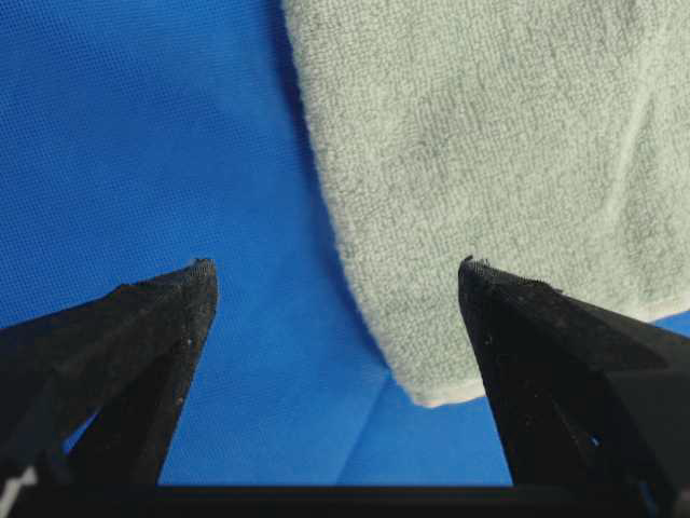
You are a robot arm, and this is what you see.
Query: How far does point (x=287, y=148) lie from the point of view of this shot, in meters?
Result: 0.25 meters
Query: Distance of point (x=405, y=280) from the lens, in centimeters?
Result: 24 centimeters
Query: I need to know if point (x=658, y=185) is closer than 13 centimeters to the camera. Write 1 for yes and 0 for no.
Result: 0
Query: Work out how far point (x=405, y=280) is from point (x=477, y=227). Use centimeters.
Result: 3 centimeters
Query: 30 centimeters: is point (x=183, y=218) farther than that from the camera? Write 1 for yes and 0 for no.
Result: 0
